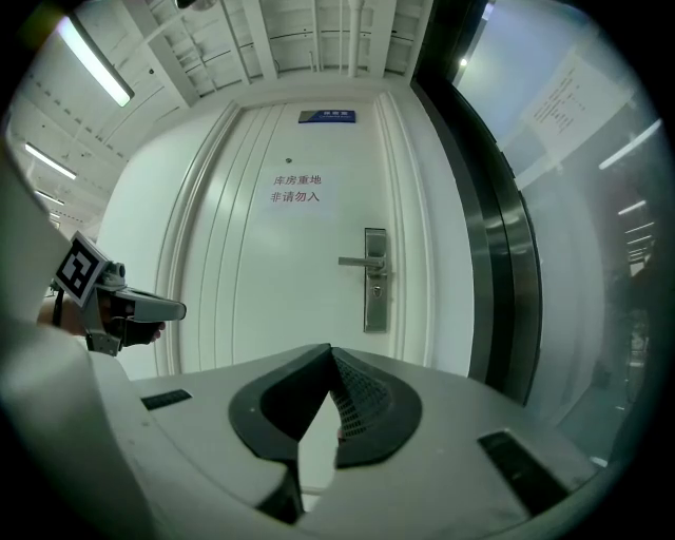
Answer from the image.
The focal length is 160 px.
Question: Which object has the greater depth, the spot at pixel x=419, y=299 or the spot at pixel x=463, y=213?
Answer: spot at pixel x=463, y=213

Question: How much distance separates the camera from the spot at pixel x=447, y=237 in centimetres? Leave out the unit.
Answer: 49.4

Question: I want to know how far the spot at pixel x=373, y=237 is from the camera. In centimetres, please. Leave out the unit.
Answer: 52.2

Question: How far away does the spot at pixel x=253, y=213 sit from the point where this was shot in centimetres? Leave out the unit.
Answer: 53.9

